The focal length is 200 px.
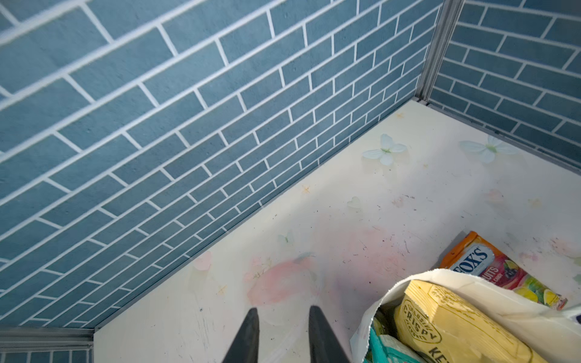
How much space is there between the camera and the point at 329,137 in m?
0.592

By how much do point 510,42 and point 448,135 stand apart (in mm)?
208

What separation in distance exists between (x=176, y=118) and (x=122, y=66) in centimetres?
8.9

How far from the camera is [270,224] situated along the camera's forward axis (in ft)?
1.831

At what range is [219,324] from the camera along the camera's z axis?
460 millimetres

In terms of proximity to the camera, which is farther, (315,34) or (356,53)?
(356,53)

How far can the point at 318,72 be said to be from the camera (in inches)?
17.18

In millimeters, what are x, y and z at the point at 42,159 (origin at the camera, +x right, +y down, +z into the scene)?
(-334, -52, 283)

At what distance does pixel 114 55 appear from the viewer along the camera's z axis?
0.848ft

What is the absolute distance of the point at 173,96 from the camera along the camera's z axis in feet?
1.052

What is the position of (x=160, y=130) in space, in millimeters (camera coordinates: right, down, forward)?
(-205, -106, 340)

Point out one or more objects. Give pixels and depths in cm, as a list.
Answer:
- yellow chips bag (446, 317): 18.8 cm

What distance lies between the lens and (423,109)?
638 millimetres

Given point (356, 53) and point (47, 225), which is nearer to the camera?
point (47, 225)

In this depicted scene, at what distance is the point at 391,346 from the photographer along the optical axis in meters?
0.236

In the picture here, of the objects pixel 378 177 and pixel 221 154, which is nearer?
pixel 221 154

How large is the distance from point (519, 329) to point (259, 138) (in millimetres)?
450

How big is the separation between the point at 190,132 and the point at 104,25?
0.157 meters
